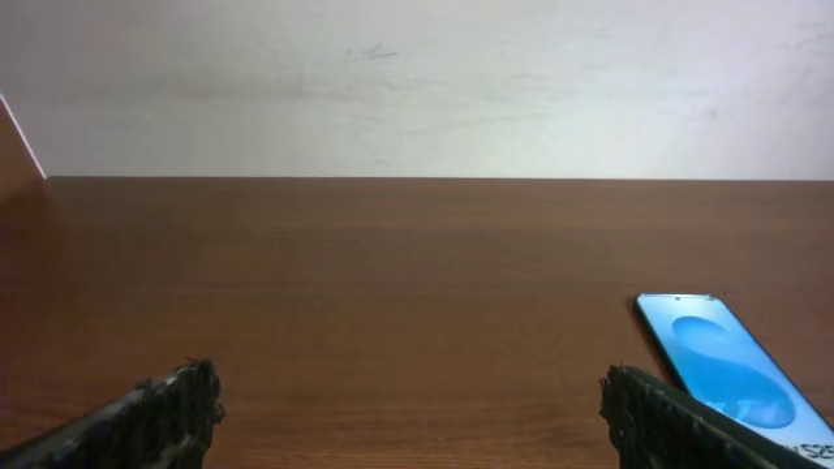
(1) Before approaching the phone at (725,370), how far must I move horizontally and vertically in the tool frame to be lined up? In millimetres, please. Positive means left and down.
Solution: -224, 150
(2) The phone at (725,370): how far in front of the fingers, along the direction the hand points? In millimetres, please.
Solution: 160
